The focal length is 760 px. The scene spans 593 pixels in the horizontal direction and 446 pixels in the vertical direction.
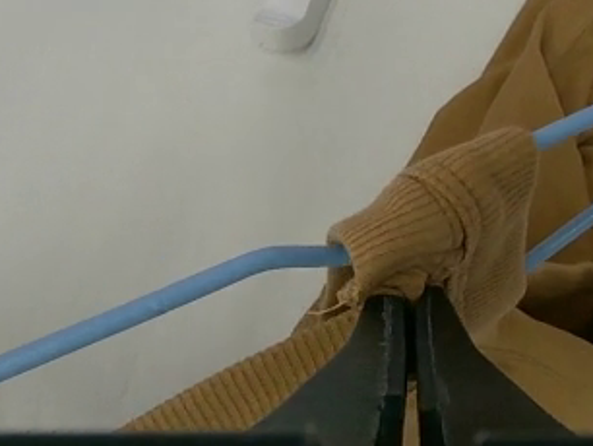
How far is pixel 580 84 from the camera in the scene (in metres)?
0.355

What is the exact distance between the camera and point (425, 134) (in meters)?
0.398

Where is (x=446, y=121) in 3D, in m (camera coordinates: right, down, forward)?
(0.078, -0.053, 0.388)

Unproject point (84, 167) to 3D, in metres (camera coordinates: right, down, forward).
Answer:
(-0.137, -0.037, 0.526)

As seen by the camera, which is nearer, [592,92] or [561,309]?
[561,309]

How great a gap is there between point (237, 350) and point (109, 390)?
9.1cm

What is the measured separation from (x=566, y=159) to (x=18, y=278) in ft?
1.203

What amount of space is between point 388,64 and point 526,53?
0.327 feet

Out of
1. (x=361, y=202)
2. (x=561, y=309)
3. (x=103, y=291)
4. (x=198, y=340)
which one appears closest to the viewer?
(x=561, y=309)

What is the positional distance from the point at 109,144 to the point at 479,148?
40.5 cm

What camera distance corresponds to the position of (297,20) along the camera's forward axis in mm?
442

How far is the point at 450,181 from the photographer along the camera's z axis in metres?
0.141

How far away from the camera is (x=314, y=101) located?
44.9 cm

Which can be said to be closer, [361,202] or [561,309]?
[561,309]

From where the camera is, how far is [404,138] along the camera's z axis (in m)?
0.416

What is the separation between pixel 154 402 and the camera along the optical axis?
0.460m

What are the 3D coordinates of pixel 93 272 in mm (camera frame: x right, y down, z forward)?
(-125, 31, 502)

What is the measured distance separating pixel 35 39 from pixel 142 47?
0.100 metres

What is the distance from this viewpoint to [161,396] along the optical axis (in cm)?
45.7

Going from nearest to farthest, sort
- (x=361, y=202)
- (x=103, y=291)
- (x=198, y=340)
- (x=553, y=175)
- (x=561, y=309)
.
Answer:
(x=561, y=309)
(x=553, y=175)
(x=361, y=202)
(x=198, y=340)
(x=103, y=291)

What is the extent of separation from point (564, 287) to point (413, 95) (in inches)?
5.98

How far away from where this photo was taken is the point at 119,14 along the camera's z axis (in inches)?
21.28

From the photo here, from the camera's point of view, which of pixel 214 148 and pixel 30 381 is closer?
pixel 214 148
